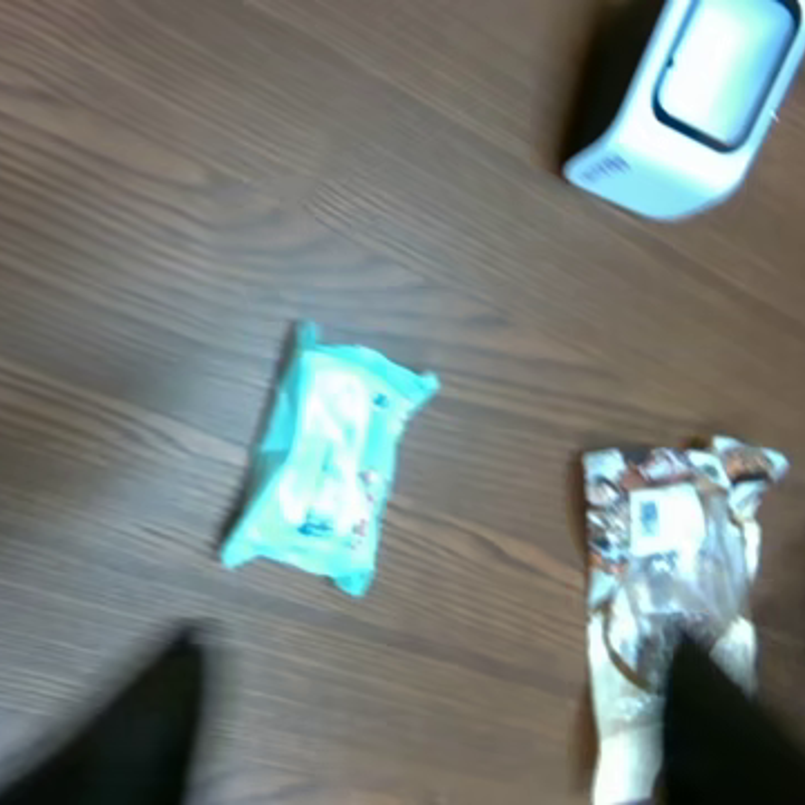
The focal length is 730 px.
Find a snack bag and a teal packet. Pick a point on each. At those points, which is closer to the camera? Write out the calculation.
Snack bag: pixel (671, 499), depth ≈ 44.6 cm
Teal packet: pixel (349, 394), depth ≈ 37.2 cm
Comparison: 37.2 < 44.6
Closer to the camera: teal packet
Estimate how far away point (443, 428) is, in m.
0.419
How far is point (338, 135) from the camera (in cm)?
38.7
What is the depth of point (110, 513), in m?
0.355
